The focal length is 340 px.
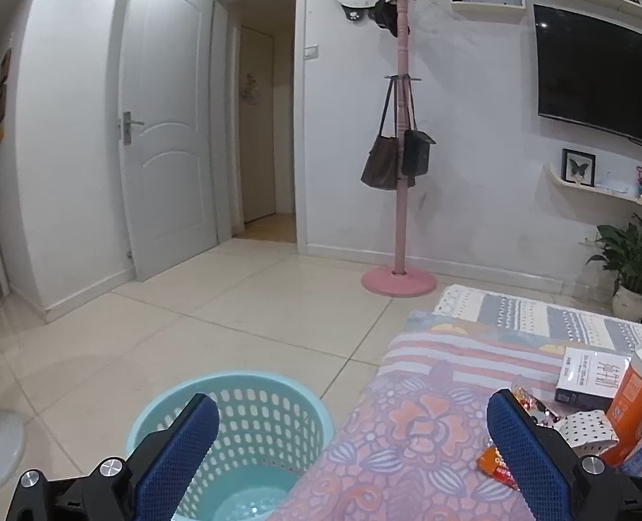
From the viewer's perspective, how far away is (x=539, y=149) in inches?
53.25

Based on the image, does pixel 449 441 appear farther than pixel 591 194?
No

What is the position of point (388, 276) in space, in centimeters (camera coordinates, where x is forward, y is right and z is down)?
(169.9, 34.2, 7.7)

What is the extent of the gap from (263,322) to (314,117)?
4.032 ft

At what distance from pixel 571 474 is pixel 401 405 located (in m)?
0.279

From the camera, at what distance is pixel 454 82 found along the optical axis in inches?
57.34

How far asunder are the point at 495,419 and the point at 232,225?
2.772 meters

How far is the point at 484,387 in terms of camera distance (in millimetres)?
324

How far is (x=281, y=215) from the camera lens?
3.465 m

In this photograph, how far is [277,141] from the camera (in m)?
3.433

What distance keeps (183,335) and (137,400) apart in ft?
1.309

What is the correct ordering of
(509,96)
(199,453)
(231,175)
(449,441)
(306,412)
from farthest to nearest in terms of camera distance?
(231,175) → (509,96) → (306,412) → (449,441) → (199,453)

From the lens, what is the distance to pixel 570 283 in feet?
4.688

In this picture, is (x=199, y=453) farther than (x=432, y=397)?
No

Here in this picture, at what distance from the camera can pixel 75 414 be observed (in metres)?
0.780

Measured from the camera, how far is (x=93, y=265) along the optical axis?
1636 mm

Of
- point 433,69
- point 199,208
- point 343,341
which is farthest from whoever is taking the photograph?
point 199,208

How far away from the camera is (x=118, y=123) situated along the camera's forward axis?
1.594m

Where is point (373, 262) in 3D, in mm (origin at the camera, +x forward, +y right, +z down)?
(1949, 307, 13)

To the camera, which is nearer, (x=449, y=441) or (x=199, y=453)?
(x=199, y=453)

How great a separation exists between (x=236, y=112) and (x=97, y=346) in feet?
6.889

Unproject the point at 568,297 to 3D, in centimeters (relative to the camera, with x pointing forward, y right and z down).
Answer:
(142.2, 130.0, 16.1)

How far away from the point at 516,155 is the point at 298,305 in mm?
1294
